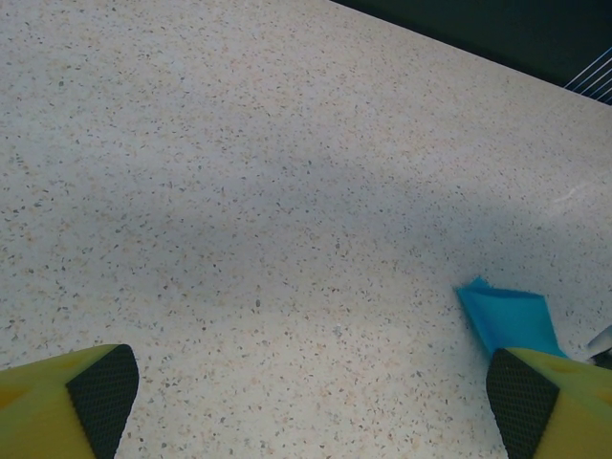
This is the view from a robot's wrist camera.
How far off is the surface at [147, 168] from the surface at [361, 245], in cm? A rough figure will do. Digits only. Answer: 18
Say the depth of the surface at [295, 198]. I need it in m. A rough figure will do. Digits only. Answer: 0.32
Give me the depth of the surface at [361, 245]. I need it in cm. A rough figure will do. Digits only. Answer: 32
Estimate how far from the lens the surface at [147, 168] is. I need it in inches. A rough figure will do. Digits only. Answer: 11
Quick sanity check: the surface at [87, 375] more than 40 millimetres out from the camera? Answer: Yes
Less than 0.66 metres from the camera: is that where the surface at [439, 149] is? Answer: Yes
